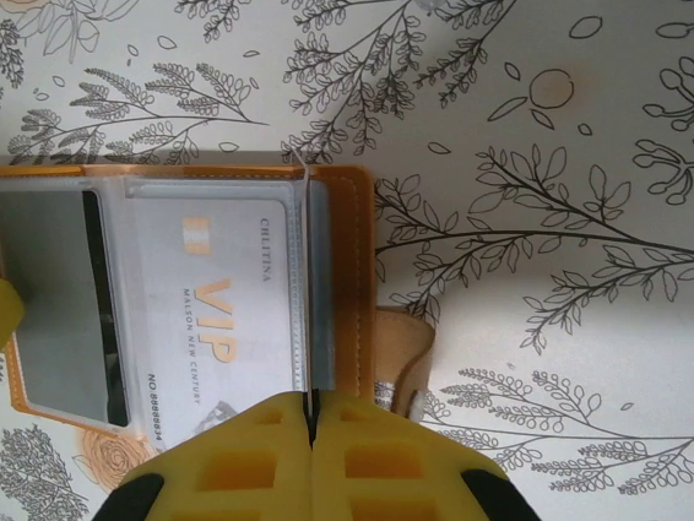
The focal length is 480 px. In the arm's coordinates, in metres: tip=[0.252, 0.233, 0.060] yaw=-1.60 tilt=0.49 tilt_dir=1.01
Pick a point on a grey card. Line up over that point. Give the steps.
Grey card: pixel (44, 271)
Going straight down, the gripper lands at: (374, 334)
Gap right in the picture ≈ -0.120 m
Gap up in the picture ≈ 0.008 m
Picture right, in the arm's axes = (cos(yaw), sin(yaw)) = (cos(-1.60), sin(-1.60)) = (-0.029, -1.000)
Picture up, in the arm's axes = (-sin(yaw), cos(yaw)) = (1.000, -0.029)
Move = gap right · picture right + gap up · picture up = -0.120 · (-0.029, -1.000) + 0.008 · (1.000, -0.029) = (0.011, 0.120) m
Target = tip + move = (0.252, 0.233) + (0.011, 0.120) = (0.263, 0.353) m
Length of the move = √(0.011² + 0.120²) = 0.121 m
Lined up before moving (within 0.02 m)? 0.121 ≥ 0.02, so no
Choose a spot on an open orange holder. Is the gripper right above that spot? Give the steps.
Open orange holder: pixel (346, 259)
Going straight down, the gripper lands at: (374, 334)
Gap right in the picture ≈ -0.009 m
Gap up in the picture ≈ 0.022 m
Picture right, in the arm's axes = (cos(yaw), sin(yaw)) = (cos(-1.60), sin(-1.60)) = (-0.029, -1.000)
Picture up, in the arm's axes = (-sin(yaw), cos(yaw)) = (1.000, -0.029)
Move = gap right · picture right + gap up · picture up = -0.009 · (-0.029, -1.000) + 0.022 · (1.000, -0.029) = (0.022, 0.008) m
Target = tip + move = (0.252, 0.233) + (0.022, 0.008) = (0.274, 0.241) m
Length of the move = √(0.022² + 0.008²) = 0.023 m
Lined up (within 0.02 m)? 0.023 ≥ 0.02, so no
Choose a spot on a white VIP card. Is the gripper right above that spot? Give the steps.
White VIP card: pixel (216, 308)
Going straight down, the gripper lands at: (374, 334)
Gap right in the picture ≈ -0.047 m
Gap up in the picture ≈ 0.005 m
Picture right, in the arm's axes = (cos(yaw), sin(yaw)) = (cos(-1.60), sin(-1.60)) = (-0.029, -1.000)
Picture up, in the arm's axes = (-sin(yaw), cos(yaw)) = (1.000, -0.029)
Move = gap right · picture right + gap up · picture up = -0.047 · (-0.029, -1.000) + 0.005 · (1.000, -0.029) = (0.006, 0.047) m
Target = tip + move = (0.252, 0.233) + (0.006, 0.047) = (0.258, 0.280) m
Length of the move = √(0.006² + 0.047²) = 0.047 m
Lined up (within 0.02 m)? 0.047 ≥ 0.02, so no
